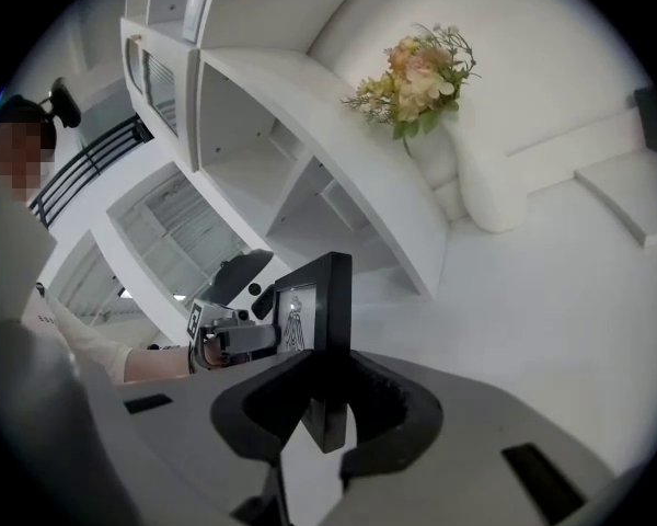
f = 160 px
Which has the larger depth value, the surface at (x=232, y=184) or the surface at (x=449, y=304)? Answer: surface at (x=232, y=184)
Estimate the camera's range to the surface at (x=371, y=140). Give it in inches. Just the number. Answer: 8.3
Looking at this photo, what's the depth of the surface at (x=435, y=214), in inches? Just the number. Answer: 10.8
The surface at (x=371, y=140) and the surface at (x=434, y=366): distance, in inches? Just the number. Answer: 12.0
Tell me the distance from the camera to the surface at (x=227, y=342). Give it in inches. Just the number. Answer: 7.0
